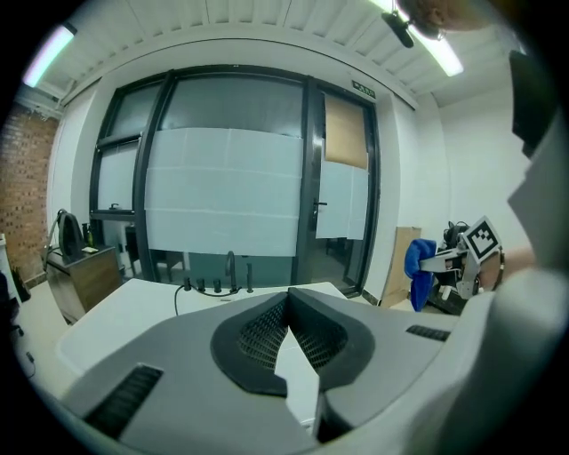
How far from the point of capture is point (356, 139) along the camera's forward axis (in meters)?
1.233

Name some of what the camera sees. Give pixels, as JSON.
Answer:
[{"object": "blue cloth", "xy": [414, 267]}]

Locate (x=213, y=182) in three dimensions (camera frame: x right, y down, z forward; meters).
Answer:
(-0.605, -0.379, 1.036)

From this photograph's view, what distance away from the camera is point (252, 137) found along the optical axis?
1045 mm

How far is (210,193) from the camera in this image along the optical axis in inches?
41.06

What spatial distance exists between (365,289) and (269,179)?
66.87 inches

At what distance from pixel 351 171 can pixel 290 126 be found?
0.771 metres

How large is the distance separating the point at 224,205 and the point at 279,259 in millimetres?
715

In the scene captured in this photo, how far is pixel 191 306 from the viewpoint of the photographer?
56.2cm

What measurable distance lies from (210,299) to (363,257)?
5.264 feet

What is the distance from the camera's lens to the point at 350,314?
6.4 centimetres

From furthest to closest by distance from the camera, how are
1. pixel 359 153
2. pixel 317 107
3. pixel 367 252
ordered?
pixel 367 252 > pixel 359 153 > pixel 317 107

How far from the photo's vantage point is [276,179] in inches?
45.47

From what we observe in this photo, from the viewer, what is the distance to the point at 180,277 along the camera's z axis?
1097mm

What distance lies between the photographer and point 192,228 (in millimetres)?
1049

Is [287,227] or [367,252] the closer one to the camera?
[287,227]

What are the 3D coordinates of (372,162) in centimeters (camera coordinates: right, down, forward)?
(101.6, -75.7, 131.5)
